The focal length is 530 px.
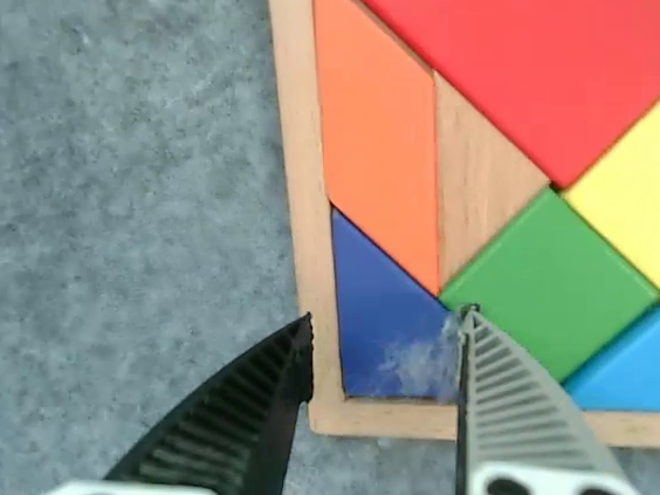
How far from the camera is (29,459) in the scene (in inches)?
6.55

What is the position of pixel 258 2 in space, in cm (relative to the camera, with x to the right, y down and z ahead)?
(-1.7, -5.7, 12.4)

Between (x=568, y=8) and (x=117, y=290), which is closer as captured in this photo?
(x=568, y=8)

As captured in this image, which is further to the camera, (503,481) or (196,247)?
(196,247)

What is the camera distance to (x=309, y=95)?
0.119 metres

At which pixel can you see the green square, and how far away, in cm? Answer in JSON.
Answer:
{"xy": [554, 284], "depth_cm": 11.6}

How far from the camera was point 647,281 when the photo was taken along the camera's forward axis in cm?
11.3

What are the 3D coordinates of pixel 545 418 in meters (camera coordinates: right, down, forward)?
(0.036, 0.028, 0.087)

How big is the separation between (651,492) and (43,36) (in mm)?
192

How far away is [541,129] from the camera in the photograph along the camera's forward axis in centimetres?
11.0

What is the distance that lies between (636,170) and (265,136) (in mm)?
83

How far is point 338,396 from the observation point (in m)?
0.135

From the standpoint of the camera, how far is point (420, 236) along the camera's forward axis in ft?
0.398

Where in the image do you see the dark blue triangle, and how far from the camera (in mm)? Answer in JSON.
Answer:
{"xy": [378, 313], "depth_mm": 128}

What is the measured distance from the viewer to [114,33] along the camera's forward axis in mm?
132

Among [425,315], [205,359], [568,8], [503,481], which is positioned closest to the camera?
[503,481]

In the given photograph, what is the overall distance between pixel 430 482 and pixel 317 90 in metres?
0.106

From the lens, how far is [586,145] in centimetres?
10.9

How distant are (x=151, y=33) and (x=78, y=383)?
10.0 centimetres
